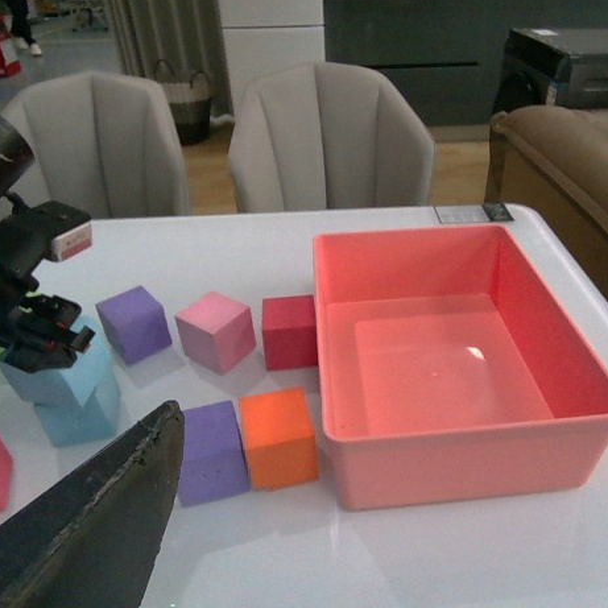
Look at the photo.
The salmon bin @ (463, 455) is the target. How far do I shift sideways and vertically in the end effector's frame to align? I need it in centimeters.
right: 7.3, down: 23.9
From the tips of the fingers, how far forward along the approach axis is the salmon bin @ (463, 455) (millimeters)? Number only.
214
